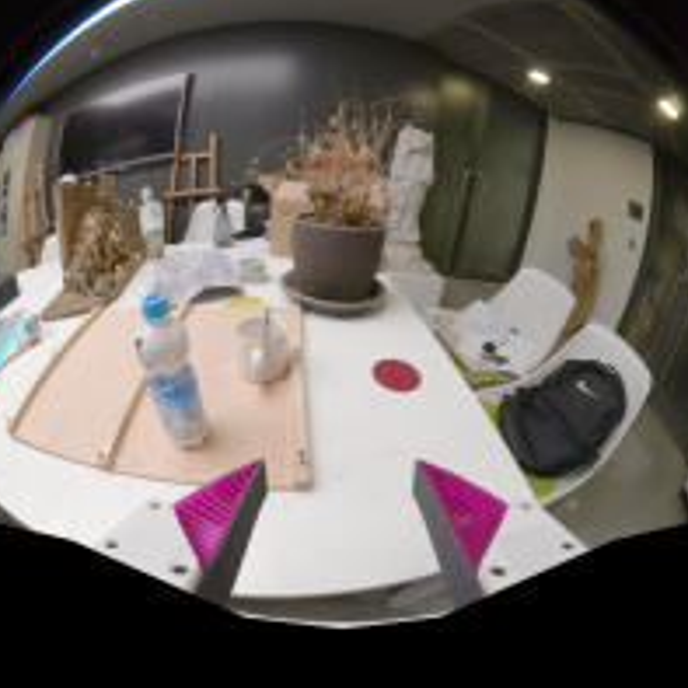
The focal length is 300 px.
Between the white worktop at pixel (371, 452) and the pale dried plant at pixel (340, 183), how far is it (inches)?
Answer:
23
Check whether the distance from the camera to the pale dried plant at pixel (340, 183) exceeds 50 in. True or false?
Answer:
False
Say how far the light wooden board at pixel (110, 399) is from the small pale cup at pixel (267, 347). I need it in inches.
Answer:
12
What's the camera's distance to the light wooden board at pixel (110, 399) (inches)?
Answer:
15
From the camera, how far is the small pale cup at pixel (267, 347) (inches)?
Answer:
18
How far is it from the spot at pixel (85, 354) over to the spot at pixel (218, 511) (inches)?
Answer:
25
